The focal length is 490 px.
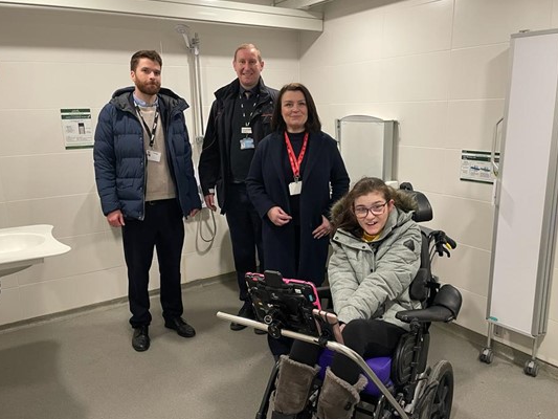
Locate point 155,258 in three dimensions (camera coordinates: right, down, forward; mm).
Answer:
(-949, 375, 3771)

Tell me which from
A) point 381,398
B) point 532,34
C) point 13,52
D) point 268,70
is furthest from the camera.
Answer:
point 268,70

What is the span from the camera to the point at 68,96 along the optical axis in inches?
129

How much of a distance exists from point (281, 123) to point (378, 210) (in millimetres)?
885

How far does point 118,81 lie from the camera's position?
345 cm

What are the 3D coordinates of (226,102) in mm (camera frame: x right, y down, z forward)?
(-330, -679, 3107)

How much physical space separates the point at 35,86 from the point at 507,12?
112 inches

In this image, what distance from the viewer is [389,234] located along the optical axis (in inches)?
78.5

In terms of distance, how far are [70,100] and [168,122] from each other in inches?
32.9

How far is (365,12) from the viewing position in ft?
11.4

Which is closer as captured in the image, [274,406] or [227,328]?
[274,406]

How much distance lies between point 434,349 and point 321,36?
8.22 ft

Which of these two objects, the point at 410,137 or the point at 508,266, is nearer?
the point at 508,266

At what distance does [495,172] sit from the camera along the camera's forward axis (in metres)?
2.59

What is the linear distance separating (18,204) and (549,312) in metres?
3.25

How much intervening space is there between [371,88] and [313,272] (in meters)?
1.57

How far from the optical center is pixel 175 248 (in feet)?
10.1

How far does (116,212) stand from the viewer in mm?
2790

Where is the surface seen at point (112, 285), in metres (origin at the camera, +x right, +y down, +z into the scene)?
(-1.24, 0.57, 3.65)

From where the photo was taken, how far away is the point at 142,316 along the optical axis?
305 cm

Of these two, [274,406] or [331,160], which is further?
[331,160]

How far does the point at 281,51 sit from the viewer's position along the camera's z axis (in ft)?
13.4

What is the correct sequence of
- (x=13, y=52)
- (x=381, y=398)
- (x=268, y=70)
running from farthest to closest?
(x=268, y=70)
(x=13, y=52)
(x=381, y=398)
